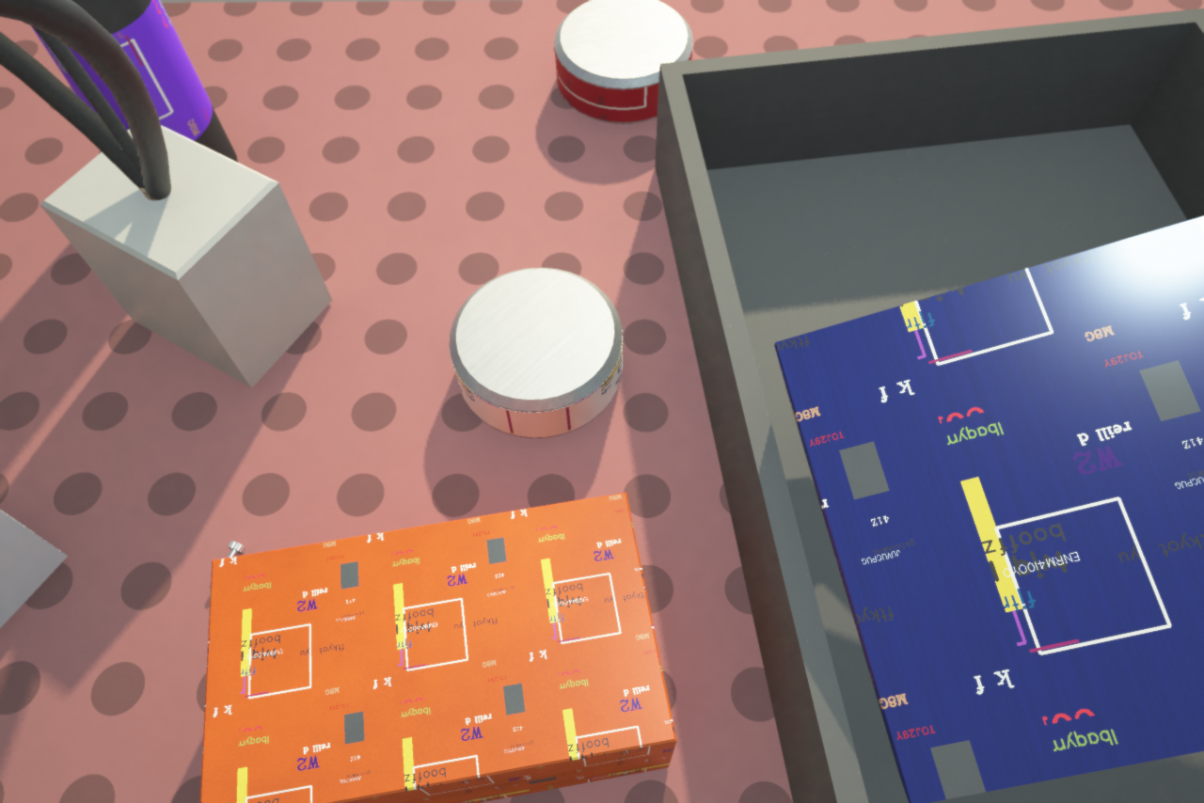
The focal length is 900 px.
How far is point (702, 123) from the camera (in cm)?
50.1
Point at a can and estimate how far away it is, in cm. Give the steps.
Location: (537, 352)
Edges: (451, 353), (622, 353)
Span in the image = 622 - 451 = 171 px
Real span ≈ 8.2 cm
Depth = focal length · real span / span in the image = 900 · 8.2 / 171 = 43.2 cm
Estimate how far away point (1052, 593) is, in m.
0.29
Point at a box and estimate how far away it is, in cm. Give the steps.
Location: (435, 663)
Edges: (205, 704), (654, 630)
Span in the image = √((654 - 205)² + (704 - 630)²) = 455 px
Real span ≈ 16.4 cm
Depth = focal length · real span / span in the image = 900 · 16.4 / 455 = 32.4 cm
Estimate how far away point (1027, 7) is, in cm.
60.8
